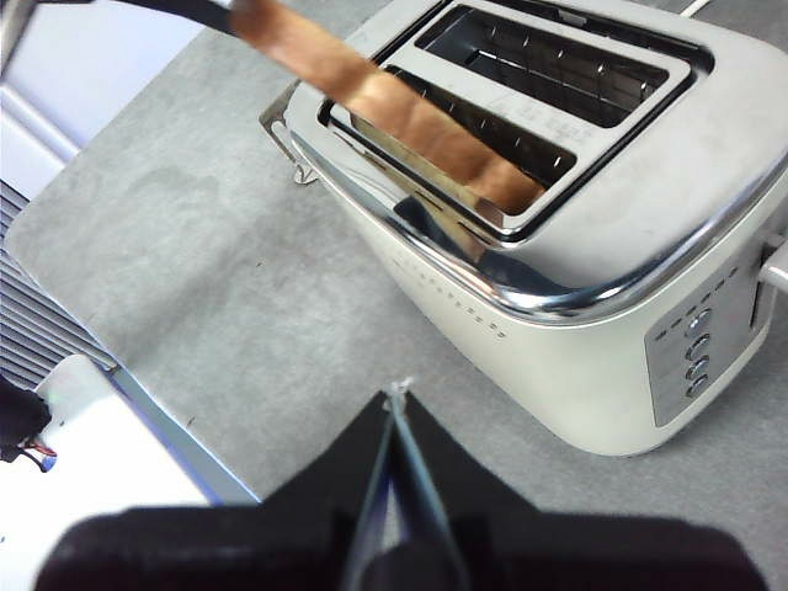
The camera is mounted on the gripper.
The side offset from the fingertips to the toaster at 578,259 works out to 2.4 inches right.
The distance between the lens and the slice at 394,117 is 8.4 inches.
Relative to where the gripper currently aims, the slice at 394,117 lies 0.1 inches left and 2.3 inches up.
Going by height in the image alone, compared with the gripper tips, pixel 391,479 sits lower.
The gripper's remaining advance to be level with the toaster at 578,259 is 2.8 inches.
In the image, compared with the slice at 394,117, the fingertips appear lower.
